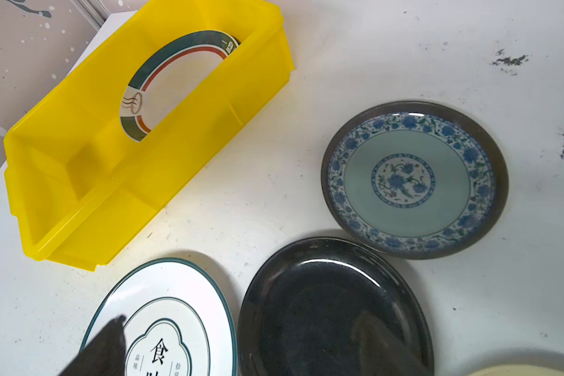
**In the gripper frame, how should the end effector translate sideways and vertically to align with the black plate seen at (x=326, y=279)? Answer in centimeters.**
right 7.3 centimeters, then down 12.9 centimeters

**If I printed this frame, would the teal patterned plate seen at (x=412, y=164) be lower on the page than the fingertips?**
no

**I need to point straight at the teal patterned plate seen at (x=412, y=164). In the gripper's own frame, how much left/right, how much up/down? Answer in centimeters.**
right 16.3 centimeters, then down 5.4 centimeters

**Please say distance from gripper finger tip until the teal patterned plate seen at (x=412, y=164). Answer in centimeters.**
26.8 centimeters

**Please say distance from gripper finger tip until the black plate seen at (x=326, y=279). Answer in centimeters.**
20.5 centimeters

